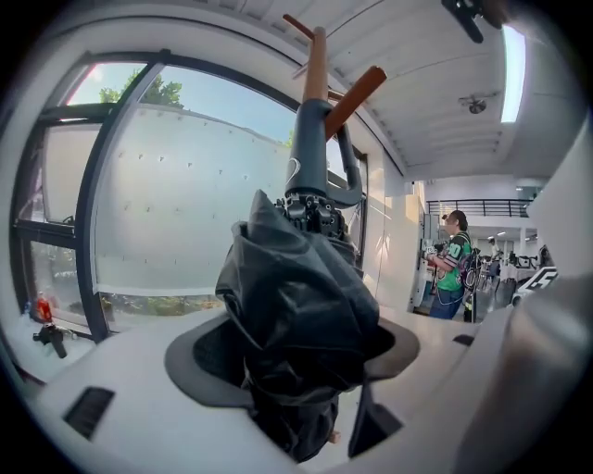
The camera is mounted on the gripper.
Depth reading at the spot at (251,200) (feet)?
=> Around 3.3 ft.
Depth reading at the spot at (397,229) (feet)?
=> Around 4.7 ft.
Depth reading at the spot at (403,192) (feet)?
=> Around 6.9 ft.
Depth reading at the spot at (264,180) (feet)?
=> Around 3.4 ft.
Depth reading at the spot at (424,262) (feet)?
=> Around 4.8 ft.
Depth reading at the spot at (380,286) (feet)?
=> Around 4.9 ft.
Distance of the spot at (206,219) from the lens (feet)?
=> Around 2.7 ft.
